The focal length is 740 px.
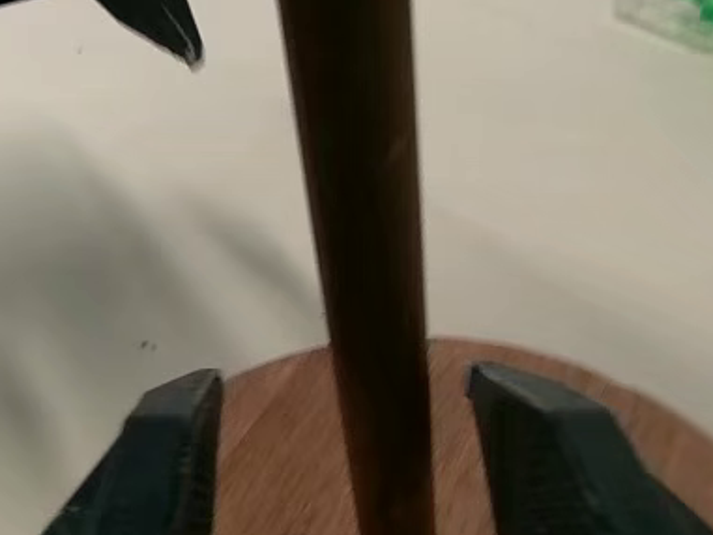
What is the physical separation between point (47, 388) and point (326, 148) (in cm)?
15.6

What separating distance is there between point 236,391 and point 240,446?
0.020 meters

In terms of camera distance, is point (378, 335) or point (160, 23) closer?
point (378, 335)

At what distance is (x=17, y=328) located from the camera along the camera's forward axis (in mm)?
222

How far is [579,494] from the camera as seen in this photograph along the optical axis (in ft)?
0.228

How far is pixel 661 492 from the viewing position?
0.228 feet

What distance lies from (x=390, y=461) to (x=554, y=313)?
0.403ft

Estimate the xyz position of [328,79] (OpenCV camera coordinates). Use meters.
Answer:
(-0.003, -0.018, 0.071)

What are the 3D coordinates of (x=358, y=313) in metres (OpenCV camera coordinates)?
(0.000, 0.005, 0.083)

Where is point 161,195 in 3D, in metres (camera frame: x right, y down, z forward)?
(-0.076, -0.028, 0.283)

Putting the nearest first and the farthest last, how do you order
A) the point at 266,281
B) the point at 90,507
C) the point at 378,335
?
the point at 90,507
the point at 378,335
the point at 266,281

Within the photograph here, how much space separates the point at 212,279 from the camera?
0.236 metres

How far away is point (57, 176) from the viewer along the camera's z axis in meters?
0.303

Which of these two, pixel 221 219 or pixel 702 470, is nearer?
pixel 702 470

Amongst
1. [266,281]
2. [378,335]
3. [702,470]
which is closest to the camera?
[378,335]

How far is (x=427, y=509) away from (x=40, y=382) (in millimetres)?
139

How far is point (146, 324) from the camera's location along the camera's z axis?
0.720 feet

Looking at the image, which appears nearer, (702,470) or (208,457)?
(208,457)

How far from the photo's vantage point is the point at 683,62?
341 mm

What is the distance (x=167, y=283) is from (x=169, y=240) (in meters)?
0.026

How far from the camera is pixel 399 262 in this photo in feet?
0.263

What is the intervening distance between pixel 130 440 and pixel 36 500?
11.4 cm

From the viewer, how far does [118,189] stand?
289 millimetres
